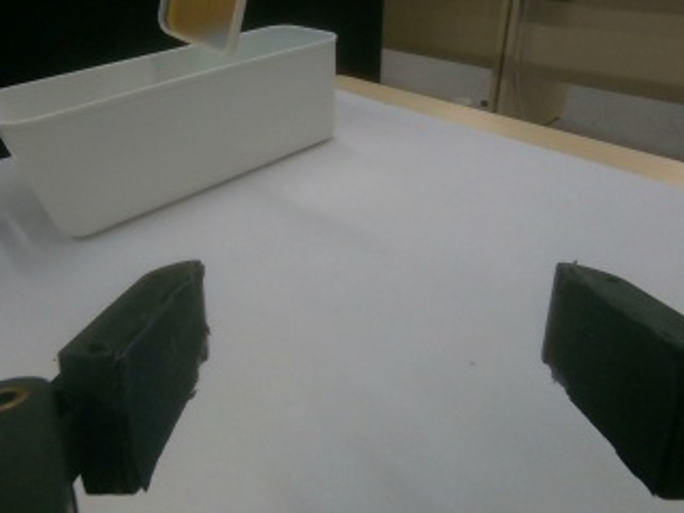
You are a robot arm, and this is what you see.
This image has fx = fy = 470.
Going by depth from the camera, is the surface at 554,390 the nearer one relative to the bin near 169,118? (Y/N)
Y
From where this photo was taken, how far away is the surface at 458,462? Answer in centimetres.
19.3
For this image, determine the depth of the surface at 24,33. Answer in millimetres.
659
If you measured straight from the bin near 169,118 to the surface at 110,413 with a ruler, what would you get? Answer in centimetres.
30.7
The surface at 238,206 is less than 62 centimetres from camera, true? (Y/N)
Y
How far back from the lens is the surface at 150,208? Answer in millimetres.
351
